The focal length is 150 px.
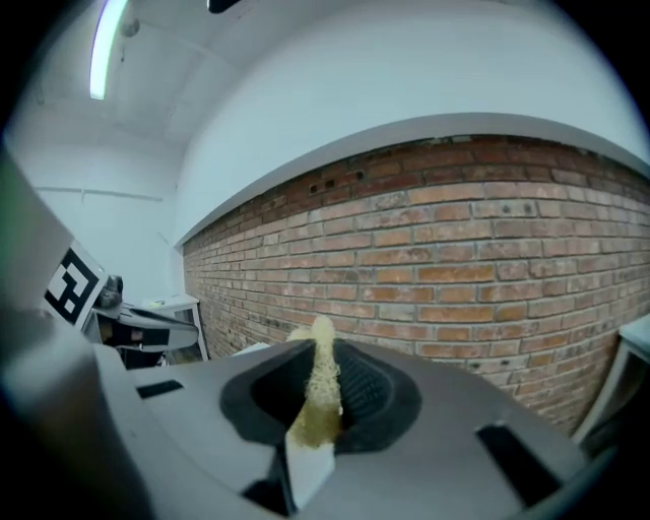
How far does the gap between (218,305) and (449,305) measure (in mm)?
1364

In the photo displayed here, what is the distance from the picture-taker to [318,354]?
10.4 centimetres

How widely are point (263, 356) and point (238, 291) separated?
941mm

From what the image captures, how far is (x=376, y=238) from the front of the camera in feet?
1.528

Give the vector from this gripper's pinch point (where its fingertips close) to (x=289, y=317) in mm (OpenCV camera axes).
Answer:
(-153, 191, 540)

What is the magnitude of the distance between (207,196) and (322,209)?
857mm

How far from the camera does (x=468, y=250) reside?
33.3 cm

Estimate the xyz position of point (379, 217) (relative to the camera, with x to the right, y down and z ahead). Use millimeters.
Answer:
(167, -140, 460)

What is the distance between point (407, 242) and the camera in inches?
16.51

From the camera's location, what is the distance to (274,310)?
2.279 ft

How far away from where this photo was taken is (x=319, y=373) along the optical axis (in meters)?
0.097

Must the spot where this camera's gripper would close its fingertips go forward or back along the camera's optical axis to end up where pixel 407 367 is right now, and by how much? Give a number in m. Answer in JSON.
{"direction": "back", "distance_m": 0.043}

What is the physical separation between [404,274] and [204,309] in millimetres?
1643

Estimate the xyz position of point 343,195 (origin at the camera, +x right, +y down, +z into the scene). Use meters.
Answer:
(0.062, -0.237, 0.517)

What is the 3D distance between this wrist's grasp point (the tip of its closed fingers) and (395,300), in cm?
40.0

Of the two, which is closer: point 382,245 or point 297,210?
point 382,245

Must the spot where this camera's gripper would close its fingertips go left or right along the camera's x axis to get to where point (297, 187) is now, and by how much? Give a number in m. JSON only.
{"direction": "left", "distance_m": 0.120}

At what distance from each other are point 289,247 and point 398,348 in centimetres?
55.7

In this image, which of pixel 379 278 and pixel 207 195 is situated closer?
pixel 379 278

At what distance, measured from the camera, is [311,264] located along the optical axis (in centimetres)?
58.8

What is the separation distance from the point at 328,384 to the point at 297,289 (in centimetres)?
54.5

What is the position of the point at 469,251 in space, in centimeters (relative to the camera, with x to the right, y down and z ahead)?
(39.5, -3.0, 33.2)

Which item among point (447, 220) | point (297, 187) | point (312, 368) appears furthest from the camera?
point (297, 187)

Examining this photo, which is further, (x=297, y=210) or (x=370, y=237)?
(x=297, y=210)

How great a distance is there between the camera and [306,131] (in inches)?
16.54

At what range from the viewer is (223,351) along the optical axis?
3.393 feet

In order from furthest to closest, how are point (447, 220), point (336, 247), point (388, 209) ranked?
point (336, 247), point (388, 209), point (447, 220)
